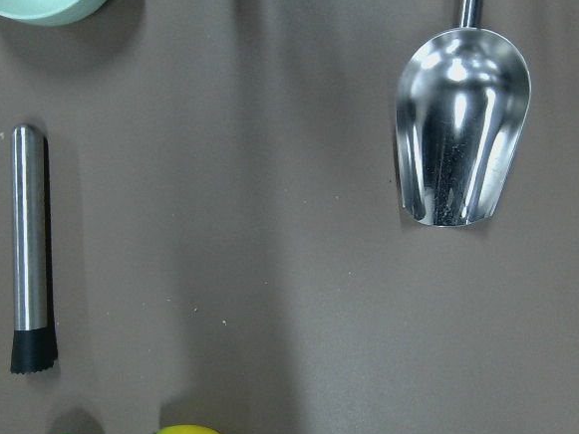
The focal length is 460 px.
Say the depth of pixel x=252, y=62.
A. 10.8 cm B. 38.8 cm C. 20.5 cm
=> B. 38.8 cm
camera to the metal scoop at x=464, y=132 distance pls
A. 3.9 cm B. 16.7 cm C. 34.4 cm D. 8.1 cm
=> C. 34.4 cm
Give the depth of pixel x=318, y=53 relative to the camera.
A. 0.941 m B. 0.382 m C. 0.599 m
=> B. 0.382 m
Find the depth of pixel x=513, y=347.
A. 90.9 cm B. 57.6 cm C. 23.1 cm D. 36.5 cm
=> D. 36.5 cm
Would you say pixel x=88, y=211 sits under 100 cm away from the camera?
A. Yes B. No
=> A. Yes
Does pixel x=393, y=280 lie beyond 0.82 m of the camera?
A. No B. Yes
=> A. No
